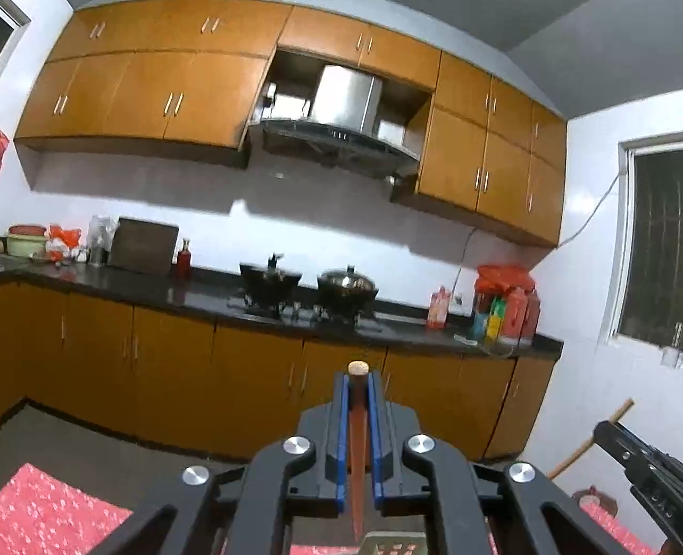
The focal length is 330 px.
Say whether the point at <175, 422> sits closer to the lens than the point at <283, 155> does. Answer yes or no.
Yes.

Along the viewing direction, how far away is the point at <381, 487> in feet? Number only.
0.2

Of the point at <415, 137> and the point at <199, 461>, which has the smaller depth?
point at <199, 461>

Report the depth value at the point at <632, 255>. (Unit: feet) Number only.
4.5

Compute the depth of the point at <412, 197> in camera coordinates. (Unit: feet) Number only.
5.8

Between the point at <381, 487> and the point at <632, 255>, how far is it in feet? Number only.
7.1

